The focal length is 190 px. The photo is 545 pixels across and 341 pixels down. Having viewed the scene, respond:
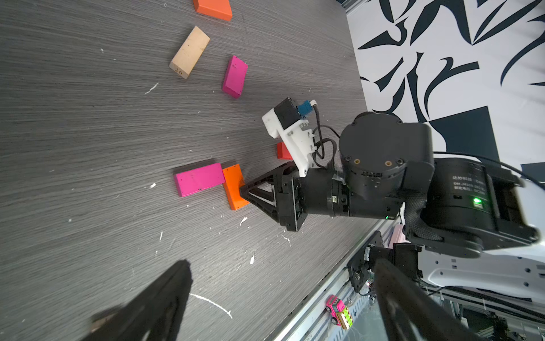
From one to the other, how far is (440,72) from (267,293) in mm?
756

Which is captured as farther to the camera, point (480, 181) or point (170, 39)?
point (170, 39)

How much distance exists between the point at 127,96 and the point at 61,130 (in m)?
0.068

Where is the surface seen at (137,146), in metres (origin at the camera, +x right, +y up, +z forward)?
(-0.160, 0.027, 0.230)

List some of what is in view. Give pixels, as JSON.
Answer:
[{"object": "red block", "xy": [283, 151]}]

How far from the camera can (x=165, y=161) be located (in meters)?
0.246

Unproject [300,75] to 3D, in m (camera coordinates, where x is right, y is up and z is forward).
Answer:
(0.067, 0.215, 0.450)

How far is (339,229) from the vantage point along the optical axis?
1.533ft

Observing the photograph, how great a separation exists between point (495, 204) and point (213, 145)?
1.042 feet

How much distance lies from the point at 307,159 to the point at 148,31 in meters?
0.263

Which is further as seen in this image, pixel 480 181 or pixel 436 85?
pixel 436 85

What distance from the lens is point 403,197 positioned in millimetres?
184

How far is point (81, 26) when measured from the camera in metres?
0.210

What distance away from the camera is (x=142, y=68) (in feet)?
0.795

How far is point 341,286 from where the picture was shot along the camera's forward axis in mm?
441

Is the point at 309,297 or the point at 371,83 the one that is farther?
the point at 371,83

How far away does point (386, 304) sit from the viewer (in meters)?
0.084

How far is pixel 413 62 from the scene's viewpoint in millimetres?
612
